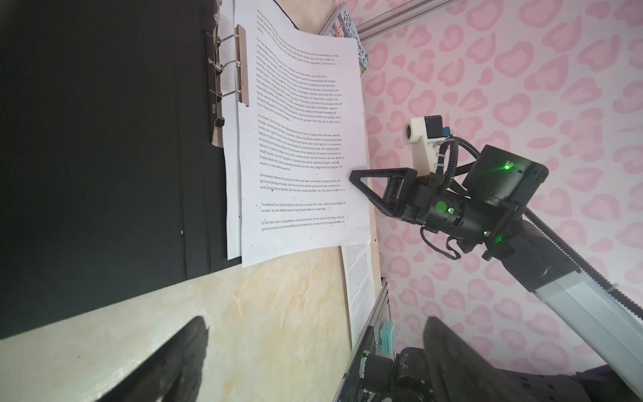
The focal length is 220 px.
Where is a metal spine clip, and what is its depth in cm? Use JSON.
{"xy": [215, 67], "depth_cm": 20.2}
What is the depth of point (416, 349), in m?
0.452
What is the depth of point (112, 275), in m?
0.135
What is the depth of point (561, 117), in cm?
52.0
